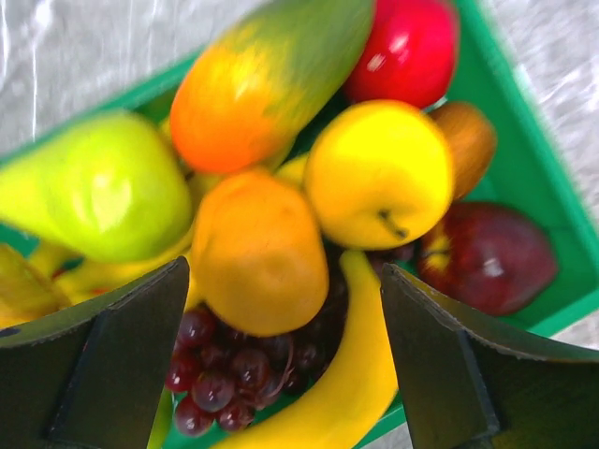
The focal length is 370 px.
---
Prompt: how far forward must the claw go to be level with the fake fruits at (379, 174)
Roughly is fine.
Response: I'd say 5 cm.

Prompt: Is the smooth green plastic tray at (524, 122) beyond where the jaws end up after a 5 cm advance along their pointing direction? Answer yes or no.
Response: Yes.

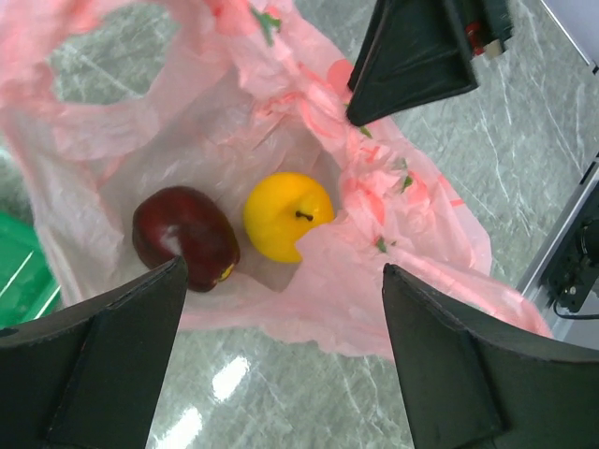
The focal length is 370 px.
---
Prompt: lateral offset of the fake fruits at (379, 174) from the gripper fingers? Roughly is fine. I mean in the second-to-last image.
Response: Probably 4 cm right.

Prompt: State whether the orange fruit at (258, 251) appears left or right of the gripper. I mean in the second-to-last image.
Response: It's left for the orange fruit at (258, 251).

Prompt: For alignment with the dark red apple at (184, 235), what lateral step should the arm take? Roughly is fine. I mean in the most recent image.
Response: 8 cm left, roughly.

